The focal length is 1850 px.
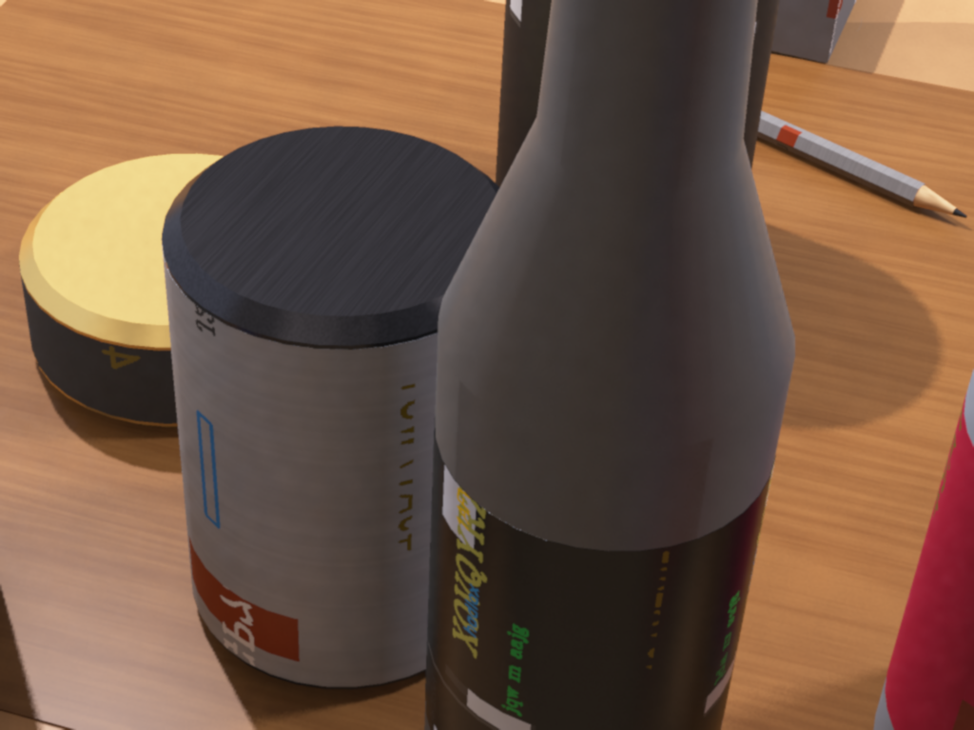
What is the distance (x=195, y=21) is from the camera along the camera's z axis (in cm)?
64.8

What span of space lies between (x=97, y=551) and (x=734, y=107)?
0.788 feet

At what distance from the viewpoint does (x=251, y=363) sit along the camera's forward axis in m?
0.360

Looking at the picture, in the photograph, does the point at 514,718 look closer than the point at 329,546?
Yes

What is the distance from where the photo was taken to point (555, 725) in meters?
0.332

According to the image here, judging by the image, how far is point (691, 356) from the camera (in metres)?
0.284

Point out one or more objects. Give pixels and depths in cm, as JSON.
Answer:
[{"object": "can", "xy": [315, 392], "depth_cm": 36.0}]

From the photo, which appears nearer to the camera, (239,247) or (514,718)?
(514,718)

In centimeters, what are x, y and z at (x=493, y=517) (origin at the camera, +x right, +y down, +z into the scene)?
(0.1, 2.5, 30.7)

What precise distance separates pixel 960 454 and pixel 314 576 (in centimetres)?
13.7

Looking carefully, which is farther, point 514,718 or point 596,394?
point 514,718

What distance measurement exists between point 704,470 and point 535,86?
22.2 cm

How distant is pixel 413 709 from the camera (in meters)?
0.421

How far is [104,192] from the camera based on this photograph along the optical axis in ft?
1.667

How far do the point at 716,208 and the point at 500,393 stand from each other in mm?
45

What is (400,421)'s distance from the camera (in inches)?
14.52

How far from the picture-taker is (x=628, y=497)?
29.4 centimetres

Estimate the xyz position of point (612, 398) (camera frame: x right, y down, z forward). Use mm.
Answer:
(19, 5, 284)
